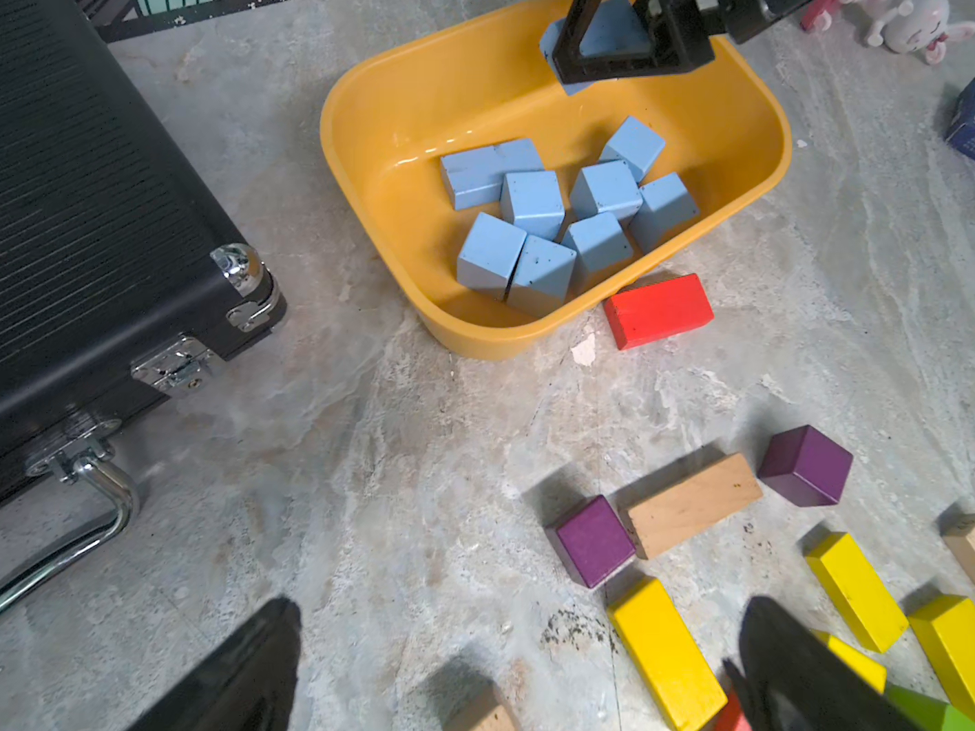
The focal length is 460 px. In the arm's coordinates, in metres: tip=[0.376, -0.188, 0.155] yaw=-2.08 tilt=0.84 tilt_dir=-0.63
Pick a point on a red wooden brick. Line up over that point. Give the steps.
Red wooden brick: at (657, 309)
Where the gripper would land: (481, 567)
Gap right in the picture ≈ 0.101 m
Gap up in the picture ≈ 0.133 m
Picture right, in the arm's axes = (cos(yaw), sin(yaw)) = (cos(-2.08), sin(-2.08)) = (-0.487, -0.873)
Picture up, in the arm's axes = (-sin(yaw), cos(yaw)) = (0.873, -0.487)
Move = gap right × picture right + gap up × picture up = 0.101 × (-0.487, -0.873) + 0.133 × (0.873, -0.487) = (0.067, -0.153) m
Target = tip + move = (0.376, -0.188) + (0.067, -0.153) = (0.443, -0.341) m
Distance to move = √(0.067² + (-0.153)²) = 0.167 m
Lined up before the move (within 0.02 m)? 0.167 ≥ 0.02, so no
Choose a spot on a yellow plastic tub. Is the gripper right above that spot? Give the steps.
Yellow plastic tub: at (367, 142)
Where the gripper would land: (481, 567)
Gap right in the picture ≈ -0.074 m
Gap up in the picture ≈ 0.213 m
Picture right, in the arm's axes = (cos(yaw), sin(yaw)) = (cos(-2.08), sin(-2.08)) = (-0.487, -0.873)
Picture up, in the arm's axes = (-sin(yaw), cos(yaw)) = (0.873, -0.487)
Move = gap right × picture right + gap up × picture up = -0.074 × (-0.487, -0.873) + 0.213 × (0.873, -0.487) = (0.222, -0.039) m
Target = tip + move = (0.376, -0.188) + (0.222, -0.039) = (0.598, -0.227) m
Distance to move = √(0.222² + (-0.039)²) = 0.225 m
Lined up (within 0.02 m)? 0.225 ≥ 0.02, so no
